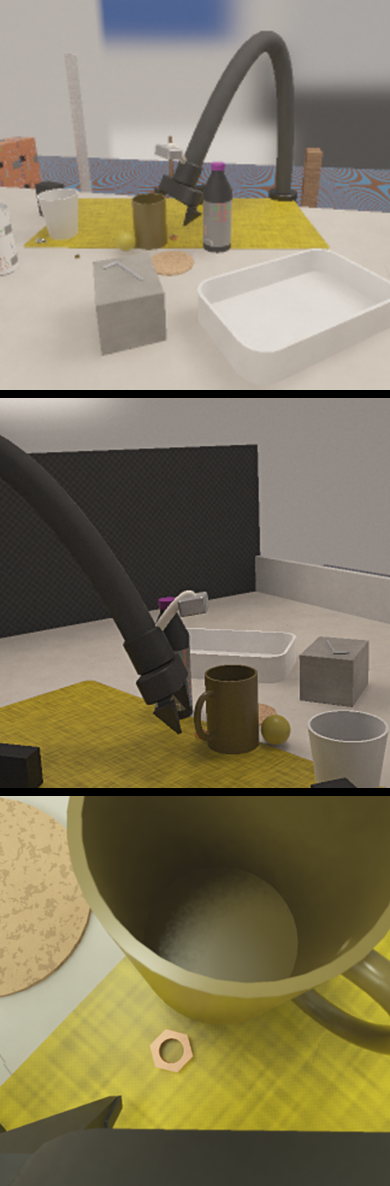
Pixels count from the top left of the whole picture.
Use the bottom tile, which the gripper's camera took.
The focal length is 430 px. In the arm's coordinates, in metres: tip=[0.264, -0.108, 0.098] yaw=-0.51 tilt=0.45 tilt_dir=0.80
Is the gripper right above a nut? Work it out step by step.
Nut: pixel (157, 1051)
Where the gripper would land: (262, 1090)
Error right in the picture ≈ -0.045 m
Error up in the picture ≈ 0.017 m
Picture right, in the arm's axes = (cos(yaw), sin(yaw)) = (cos(-0.51), sin(-0.51)) = (0.873, -0.488)
Picture up, in the arm's axes = (-sin(yaw), cos(yaw)) = (0.488, 0.873)
Move = error right · picture right + error up · picture up = -0.045 · (0.873, -0.488) + 0.017 · (0.488, 0.873) = (-0.031, 0.037) m
Goal = tip + move = (0.264, -0.108) + (-0.031, 0.037) = (0.233, -0.071) m
Distance to move = √((-0.031)² + 0.037²) = 0.048 m
Lined up (within 0.02 m)? 0.048 ≥ 0.02, so no
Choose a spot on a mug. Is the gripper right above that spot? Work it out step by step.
Mug: pixel (256, 892)
Where the gripper would land: (262, 1090)
Error right in the picture ≈ -0.002 m
Error up in the picture ≈ 0.090 m
Picture right, in the arm's axes = (cos(yaw), sin(yaw)) = (cos(-0.51), sin(-0.51)) = (0.873, -0.488)
Picture up, in the arm's axes = (-sin(yaw), cos(yaw)) = (0.488, 0.873)
Move = error right · picture right + error up · picture up = -0.002 · (0.873, -0.488) + 0.090 · (0.488, 0.873) = (0.042, 0.080) m
Goal = tip + move = (0.264, -0.108) + (0.042, 0.080) = (0.306, -0.028) m
Distance to move = √(0.042² + 0.080²) = 0.090 m
Lined up (within 0.02 m)? 0.090 ≥ 0.02, so no
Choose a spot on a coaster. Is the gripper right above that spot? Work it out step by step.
Coaster: pixel (14, 898)
Where the gripper would land: (262, 1090)
Error right in the picture ≈ -0.110 m
Error up in the picture ≈ 0.085 m
Picture right, in the arm's axes = (cos(yaw), sin(yaw)) = (cos(-0.51), sin(-0.51)) = (0.873, -0.488)
Picture up, in the arm's axes = (-sin(yaw), cos(yaw)) = (0.488, 0.873)
Move = error right · picture right + error up · picture up = -0.110 · (0.873, -0.488) + 0.085 · (0.488, 0.873) = (-0.055, 0.128) m
Goal = tip + move = (0.264, -0.108) + (-0.055, 0.128) = (0.209, 0.020) m
Distance to move = √((-0.055)² + 0.128²) = 0.139 m
Lined up (within 0.02 m)? 0.139 ≥ 0.02, so no
